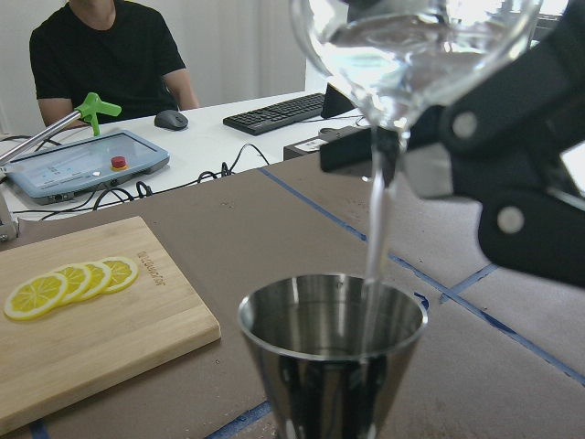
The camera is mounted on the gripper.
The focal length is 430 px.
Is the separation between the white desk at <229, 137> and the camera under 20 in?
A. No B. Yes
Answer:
A
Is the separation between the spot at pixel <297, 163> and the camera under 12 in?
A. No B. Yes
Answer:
A
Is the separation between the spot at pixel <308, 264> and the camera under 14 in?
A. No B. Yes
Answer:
A
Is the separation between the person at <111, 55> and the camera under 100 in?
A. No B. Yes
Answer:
B
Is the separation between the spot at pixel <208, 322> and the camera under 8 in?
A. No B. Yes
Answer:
A
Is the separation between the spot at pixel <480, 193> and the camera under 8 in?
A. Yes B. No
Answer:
A
